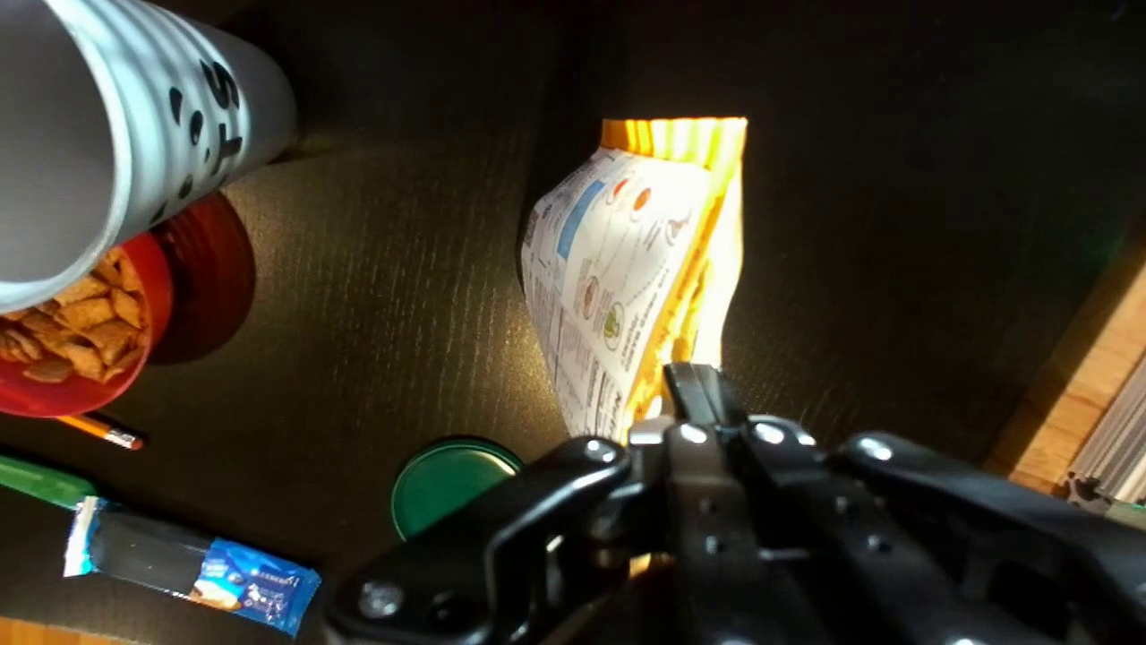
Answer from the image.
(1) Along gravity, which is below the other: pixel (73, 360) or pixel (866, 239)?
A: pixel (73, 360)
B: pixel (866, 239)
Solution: B: pixel (866, 239)
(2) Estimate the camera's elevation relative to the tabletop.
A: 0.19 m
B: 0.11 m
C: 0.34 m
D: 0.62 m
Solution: C: 0.34 m
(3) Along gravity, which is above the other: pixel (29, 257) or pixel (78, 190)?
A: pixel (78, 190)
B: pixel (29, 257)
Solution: B: pixel (29, 257)
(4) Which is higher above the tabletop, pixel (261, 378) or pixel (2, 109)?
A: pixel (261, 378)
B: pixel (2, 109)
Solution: B: pixel (2, 109)
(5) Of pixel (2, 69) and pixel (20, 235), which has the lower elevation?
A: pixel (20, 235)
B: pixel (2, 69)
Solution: B: pixel (2, 69)
